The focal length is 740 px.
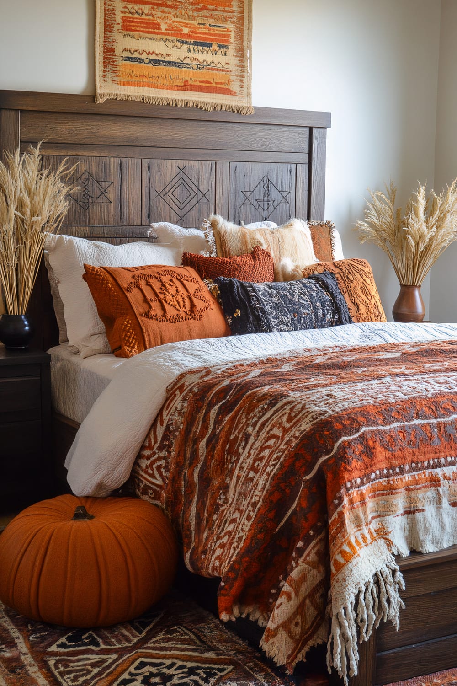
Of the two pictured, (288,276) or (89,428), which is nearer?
(89,428)

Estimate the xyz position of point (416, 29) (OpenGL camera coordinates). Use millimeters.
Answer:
(1089, 1821, -4270)

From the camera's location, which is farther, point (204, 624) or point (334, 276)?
point (334, 276)

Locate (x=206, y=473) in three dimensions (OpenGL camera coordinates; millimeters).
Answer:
(-61, -355, -2010)

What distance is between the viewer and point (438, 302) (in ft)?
15.0

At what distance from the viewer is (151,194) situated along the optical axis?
351cm

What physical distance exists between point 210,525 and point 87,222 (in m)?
1.86

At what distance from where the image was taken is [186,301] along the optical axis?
2.79m

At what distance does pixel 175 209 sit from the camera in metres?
3.59

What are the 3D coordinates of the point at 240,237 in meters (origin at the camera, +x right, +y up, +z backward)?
(0.05, 0.47, -3.24)

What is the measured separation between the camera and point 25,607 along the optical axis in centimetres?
201

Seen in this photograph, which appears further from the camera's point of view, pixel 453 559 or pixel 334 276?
pixel 334 276

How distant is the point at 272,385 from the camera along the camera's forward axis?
2006 millimetres

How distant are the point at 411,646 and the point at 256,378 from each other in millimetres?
791

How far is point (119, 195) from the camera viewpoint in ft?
11.3

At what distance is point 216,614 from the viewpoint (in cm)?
211

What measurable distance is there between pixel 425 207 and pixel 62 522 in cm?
321

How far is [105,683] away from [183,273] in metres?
1.58

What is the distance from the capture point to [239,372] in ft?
7.11

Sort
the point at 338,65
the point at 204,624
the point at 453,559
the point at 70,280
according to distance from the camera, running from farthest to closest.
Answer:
the point at 338,65
the point at 70,280
the point at 204,624
the point at 453,559

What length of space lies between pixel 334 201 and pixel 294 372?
222 centimetres

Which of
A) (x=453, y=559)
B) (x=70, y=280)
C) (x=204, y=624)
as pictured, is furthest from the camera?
(x=70, y=280)

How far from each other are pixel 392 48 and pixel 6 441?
3.06 m
